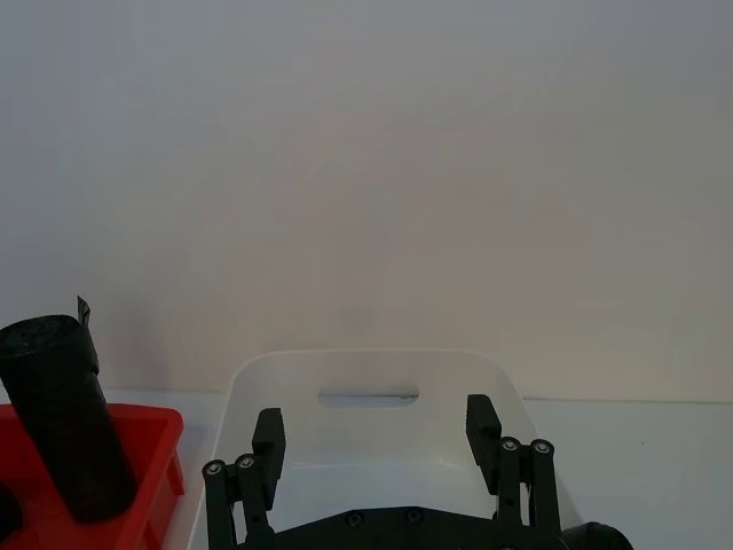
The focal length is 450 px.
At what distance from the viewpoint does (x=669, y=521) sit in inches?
13.95

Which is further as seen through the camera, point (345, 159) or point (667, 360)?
point (667, 360)

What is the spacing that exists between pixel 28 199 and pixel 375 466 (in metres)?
0.348

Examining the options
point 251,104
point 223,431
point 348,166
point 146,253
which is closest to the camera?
point 223,431

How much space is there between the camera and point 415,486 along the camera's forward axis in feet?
1.202

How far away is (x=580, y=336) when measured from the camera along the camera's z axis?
41.9 cm

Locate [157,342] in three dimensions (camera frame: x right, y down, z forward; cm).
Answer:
(-19.3, 6.2, 41.9)

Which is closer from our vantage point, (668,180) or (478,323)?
(668,180)

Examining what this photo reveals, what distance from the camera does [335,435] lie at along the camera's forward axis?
0.372 meters

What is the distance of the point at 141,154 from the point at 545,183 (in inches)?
11.81

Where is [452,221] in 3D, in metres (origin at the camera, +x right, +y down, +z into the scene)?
(0.070, -0.043, 0.357)

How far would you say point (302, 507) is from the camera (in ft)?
1.141

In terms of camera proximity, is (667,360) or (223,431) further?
(667,360)

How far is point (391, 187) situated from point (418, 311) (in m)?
0.120

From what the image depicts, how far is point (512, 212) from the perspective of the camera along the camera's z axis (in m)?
0.352

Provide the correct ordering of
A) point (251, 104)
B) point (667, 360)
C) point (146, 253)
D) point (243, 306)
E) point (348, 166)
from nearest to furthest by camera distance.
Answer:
point (251, 104)
point (348, 166)
point (146, 253)
point (243, 306)
point (667, 360)

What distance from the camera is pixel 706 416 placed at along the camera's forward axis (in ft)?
1.465

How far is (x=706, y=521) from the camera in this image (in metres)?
0.356

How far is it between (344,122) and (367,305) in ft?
0.522

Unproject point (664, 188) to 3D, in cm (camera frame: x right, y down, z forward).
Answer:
(22.9, -6.6, 34.0)

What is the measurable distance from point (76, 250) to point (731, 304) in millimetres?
566

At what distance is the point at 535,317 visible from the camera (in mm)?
408

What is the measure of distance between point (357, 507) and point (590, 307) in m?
0.262
